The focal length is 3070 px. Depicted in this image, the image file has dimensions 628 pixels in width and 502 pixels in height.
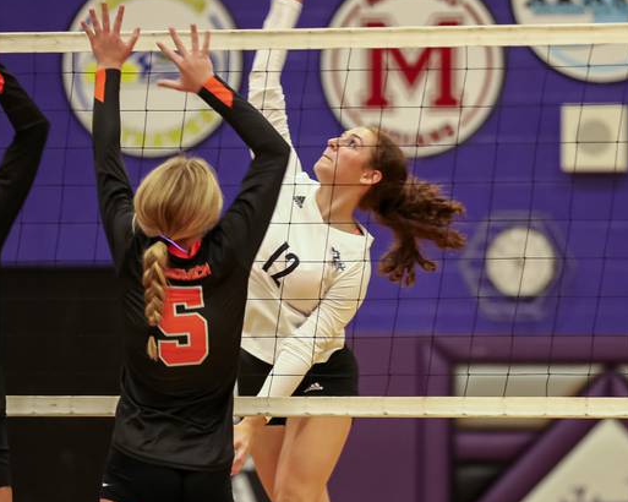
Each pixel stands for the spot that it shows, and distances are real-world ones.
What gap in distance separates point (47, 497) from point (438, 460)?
2.03 m

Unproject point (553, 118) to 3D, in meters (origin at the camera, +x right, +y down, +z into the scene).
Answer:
(1.24, -0.69, 15.87)

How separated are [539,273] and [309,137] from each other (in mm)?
1416

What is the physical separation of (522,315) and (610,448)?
0.82 meters

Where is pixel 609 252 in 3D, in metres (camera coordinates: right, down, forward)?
(1.53, 0.01, 15.94)

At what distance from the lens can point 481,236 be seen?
51.9 ft

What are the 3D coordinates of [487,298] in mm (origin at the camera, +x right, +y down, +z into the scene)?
(903, 245, 15950)

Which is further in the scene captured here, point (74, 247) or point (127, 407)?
point (74, 247)

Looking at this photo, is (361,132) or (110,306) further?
(110,306)

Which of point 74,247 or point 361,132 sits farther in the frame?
point 74,247

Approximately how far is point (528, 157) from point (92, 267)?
2.32 meters

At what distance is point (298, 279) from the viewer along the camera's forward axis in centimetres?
1079

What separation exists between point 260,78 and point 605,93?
531 cm

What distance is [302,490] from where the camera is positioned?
10.4 metres

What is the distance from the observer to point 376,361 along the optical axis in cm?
1550

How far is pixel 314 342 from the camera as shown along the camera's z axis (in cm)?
1048

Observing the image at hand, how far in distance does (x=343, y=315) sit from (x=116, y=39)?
1762mm

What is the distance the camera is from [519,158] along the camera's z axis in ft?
52.3

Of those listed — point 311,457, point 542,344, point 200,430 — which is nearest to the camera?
point 200,430

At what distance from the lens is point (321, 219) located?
1091 centimetres

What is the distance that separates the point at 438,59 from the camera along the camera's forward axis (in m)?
15.9

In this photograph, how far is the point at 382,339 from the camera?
1564 centimetres

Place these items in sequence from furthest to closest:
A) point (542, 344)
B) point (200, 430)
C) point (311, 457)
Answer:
1. point (542, 344)
2. point (311, 457)
3. point (200, 430)
